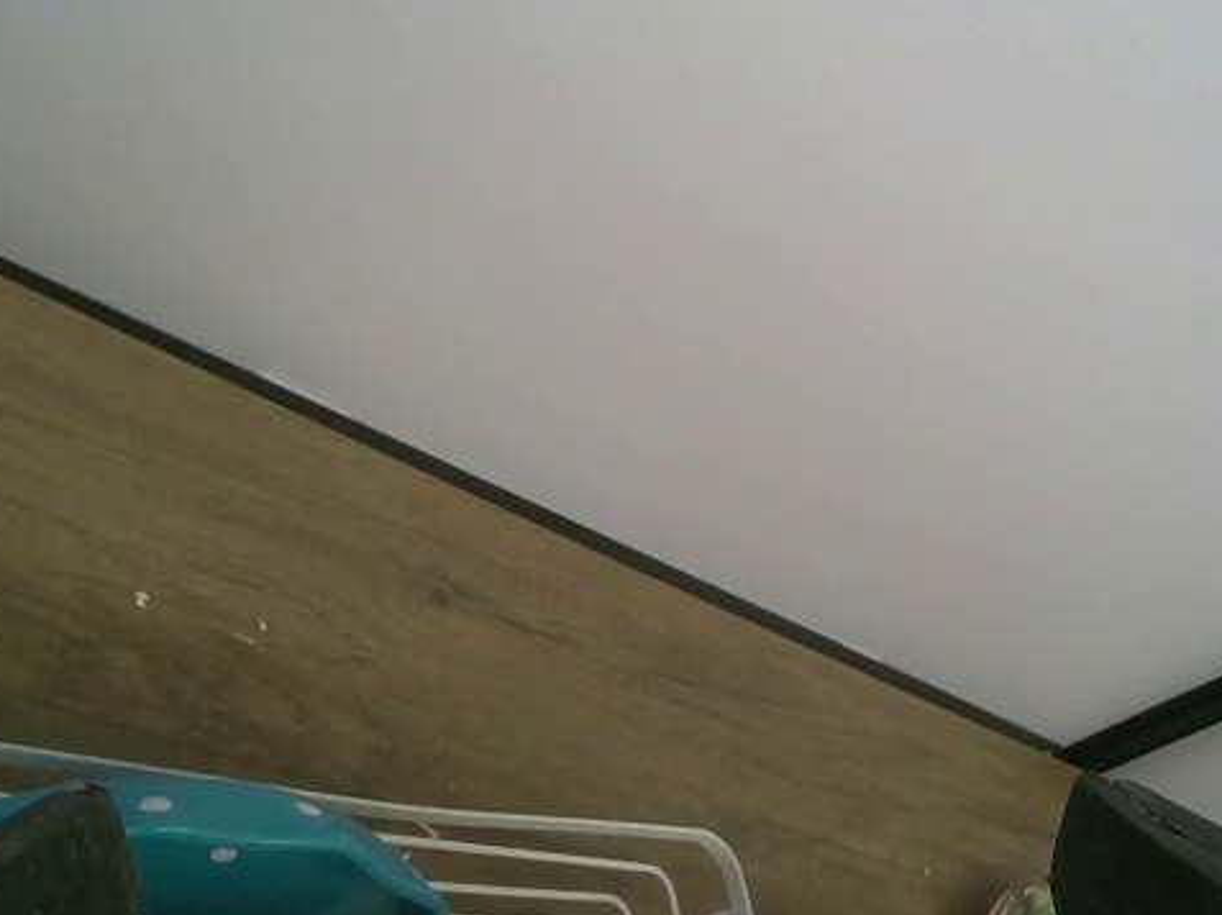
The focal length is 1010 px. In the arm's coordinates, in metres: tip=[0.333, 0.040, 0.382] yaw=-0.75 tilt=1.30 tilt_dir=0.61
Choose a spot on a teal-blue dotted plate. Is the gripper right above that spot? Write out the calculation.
Teal-blue dotted plate: pixel (267, 893)
Going straight down, the gripper lands: below the image
Offset right in the image ≈ 0.037 m
Offset up in the image ≈ 0.074 m
Image right, in the arm's axes = (cos(yaw), sin(yaw)) = (cos(-0.75), sin(-0.75)) = (0.732, -0.682)
Image up, in the arm's axes = (-sin(yaw), cos(yaw)) = (0.682, 0.732)
Move = offset right * image right + offset up * image up = 0.037 * (0.732, -0.682) + 0.074 * (0.682, 0.732) = (0.078, 0.029) m
New position = tip + move = (0.333, 0.040) + (0.078, 0.029) = (0.411, 0.069) m
Length of the move = sqrt(0.078^2 + 0.029^2) = 0.083 m
Lined up (within 0.02 m)? 0.083 >= 0.02, so no
